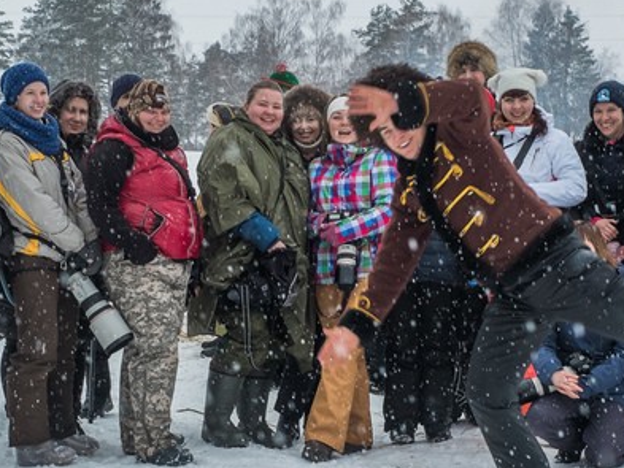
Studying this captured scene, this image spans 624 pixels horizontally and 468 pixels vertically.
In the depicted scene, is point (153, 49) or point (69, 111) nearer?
point (69, 111)

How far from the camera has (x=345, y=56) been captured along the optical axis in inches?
2333

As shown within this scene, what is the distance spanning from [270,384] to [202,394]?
1.65m

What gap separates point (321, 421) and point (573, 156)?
7.79 ft

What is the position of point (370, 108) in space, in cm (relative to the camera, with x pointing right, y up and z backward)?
(24, 51, -378)

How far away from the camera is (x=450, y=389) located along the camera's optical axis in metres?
6.22

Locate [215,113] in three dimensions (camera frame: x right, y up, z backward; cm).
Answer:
(-90, 112, -875)

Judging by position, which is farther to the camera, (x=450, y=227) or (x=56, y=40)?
(x=56, y=40)

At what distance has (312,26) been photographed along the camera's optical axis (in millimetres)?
59078

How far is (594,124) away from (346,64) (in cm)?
5372

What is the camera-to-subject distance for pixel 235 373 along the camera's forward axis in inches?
236

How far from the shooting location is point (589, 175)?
6432 mm

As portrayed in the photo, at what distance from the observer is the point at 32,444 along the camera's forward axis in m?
5.55

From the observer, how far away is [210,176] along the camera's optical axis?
587cm

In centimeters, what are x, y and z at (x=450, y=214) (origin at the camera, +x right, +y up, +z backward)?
(58, 8, -385)

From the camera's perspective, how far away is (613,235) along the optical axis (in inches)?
245

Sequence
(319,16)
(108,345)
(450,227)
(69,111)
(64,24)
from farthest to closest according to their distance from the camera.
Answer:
(319,16), (64,24), (69,111), (108,345), (450,227)

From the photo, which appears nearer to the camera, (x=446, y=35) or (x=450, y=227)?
(x=450, y=227)

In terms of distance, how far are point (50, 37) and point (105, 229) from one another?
40.8m

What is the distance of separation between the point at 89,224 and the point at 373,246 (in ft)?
5.87

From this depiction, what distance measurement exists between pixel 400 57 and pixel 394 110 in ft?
151

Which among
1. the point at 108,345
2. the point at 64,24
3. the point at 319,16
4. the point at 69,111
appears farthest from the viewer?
the point at 319,16

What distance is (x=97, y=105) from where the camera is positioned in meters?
6.68
